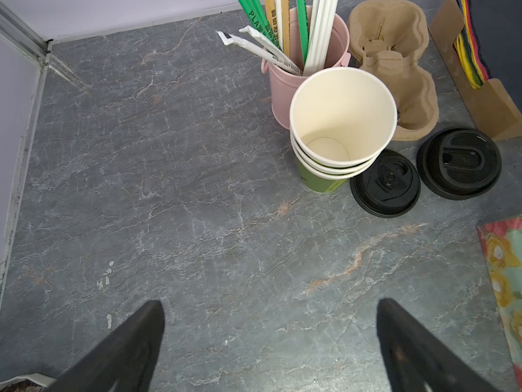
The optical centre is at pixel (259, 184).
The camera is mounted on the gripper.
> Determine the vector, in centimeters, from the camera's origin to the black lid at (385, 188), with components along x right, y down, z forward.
(15.6, 0.6, 30.1)
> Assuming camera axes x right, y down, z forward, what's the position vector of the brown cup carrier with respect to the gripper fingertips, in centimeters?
(19.0, -27.9, 26.3)
